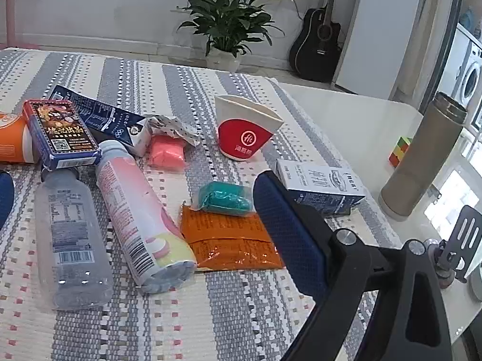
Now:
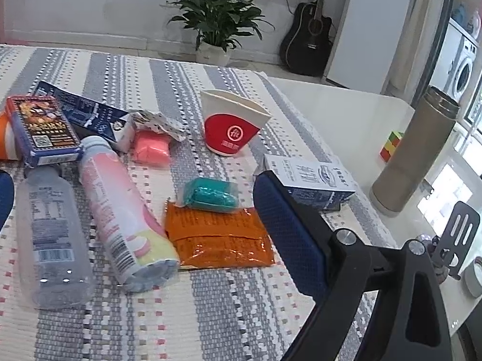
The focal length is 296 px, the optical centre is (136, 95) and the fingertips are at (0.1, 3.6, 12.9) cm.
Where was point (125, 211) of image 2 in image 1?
[143, 213]
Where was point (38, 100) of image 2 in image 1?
[55, 103]
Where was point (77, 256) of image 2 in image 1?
[97, 257]
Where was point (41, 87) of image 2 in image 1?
[58, 91]
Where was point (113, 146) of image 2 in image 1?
[129, 150]
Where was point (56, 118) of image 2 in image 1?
[74, 122]
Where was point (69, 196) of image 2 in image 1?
[87, 199]
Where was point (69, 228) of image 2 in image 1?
[88, 230]
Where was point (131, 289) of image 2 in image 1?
[149, 290]
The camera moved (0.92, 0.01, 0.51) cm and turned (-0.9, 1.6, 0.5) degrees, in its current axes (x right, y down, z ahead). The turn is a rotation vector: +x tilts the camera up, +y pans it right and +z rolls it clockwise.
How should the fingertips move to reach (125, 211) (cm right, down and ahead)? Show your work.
Match in image 1: (143, 213)
Lens distortion: too large to triangulate
Depth ≈ 22.4 cm
Right of the camera ≈ -0.9 cm
Down from the camera ≈ 9.3 cm
Offset = (right, down, depth) − fingertips = (-0.9, 9.3, 22.4) − (0.1, 3.6, 12.9) = (-1.0, 5.7, 9.5) cm
Is that point where the fingertips would close? no
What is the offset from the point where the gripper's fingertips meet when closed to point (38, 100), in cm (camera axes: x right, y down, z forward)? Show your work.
Match in image 1: (55, 103)
Lens distortion: small
With the camera's turn undone = (55, 103) rotated by (0.9, -1.6, -0.5) degrees = (46, 99)
Parallax in x = 46 − 38 = 8 px, too small to triangulate
Depth ≈ 32.2 cm
Right of the camera ≈ -11.2 cm
Down from the camera ≈ 0.6 cm
Offset = (right, down, depth) − fingertips = (-11.2, 0.6, 32.2) − (0.1, 3.6, 12.9) = (-11.3, -3.0, 19.3) cm
Is that point where the fingertips would close? no
